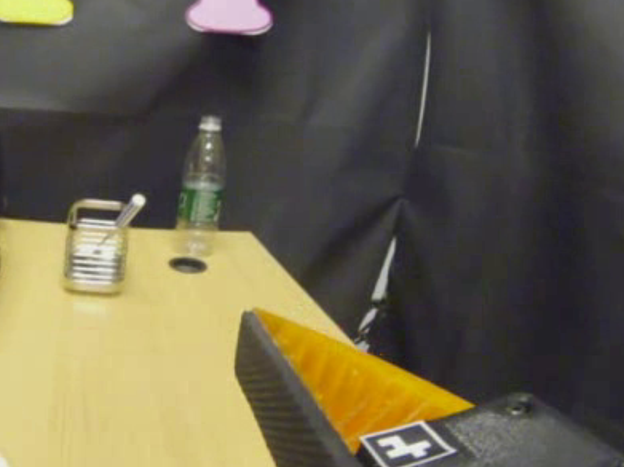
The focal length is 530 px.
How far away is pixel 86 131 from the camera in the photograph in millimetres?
831

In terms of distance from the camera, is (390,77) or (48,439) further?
(390,77)

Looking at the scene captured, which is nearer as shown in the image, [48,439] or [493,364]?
[48,439]

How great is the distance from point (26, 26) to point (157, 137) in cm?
33.6

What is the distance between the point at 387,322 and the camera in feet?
3.70

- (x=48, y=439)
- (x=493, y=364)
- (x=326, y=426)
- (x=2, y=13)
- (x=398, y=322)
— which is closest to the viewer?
(x=326, y=426)

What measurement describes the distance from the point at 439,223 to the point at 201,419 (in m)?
0.72

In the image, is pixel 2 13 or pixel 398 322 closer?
pixel 2 13

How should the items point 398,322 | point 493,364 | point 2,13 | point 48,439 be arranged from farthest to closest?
1. point 398,322
2. point 493,364
3. point 2,13
4. point 48,439

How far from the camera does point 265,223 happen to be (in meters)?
1.02

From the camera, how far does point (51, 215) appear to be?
0.85 metres

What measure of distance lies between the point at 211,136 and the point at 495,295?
0.60 m

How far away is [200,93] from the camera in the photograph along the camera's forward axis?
2.929 feet

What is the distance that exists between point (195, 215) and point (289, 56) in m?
0.43

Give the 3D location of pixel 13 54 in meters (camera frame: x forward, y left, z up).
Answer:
(0.722, 0.504, 0.346)

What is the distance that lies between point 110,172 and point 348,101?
0.49 m

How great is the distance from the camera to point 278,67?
0.94m

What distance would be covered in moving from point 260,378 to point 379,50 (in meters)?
0.98

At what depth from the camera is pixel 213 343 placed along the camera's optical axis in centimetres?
54.0

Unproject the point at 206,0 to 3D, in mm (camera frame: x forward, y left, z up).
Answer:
(837, 171, 479)

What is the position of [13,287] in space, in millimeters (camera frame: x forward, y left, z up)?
(537, 343, -87)

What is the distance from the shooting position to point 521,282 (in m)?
0.85

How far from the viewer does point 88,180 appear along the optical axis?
86.4cm
